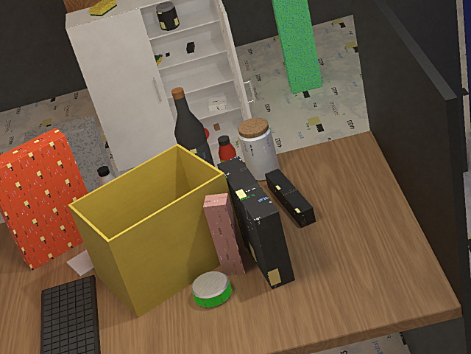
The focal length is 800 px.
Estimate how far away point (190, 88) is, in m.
3.639
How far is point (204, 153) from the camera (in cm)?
202.8
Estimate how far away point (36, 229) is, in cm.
195.6
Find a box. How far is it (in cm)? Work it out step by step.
Location: (40, 197)
Opposite edges: (4, 218), (83, 180)
Size in pixels = sqrt((83 - 4)**2 + (218 - 180)**2) = 88 px
Real size ~ 20.9 cm
Distance from the camera = focal length * real size / size in pixels = 800 * 20.9 / 88 = 190.0 cm
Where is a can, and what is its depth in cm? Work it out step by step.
Location: (211, 289)
Opposite edges: (193, 295), (229, 283)
Size in pixels = sqrt((229 - 193)**2 + (295 - 283)**2) = 38 px
Real size ~ 8.3 cm
Distance from the camera = focal length * real size / size in pixels = 800 * 8.3 / 38 = 174.7 cm
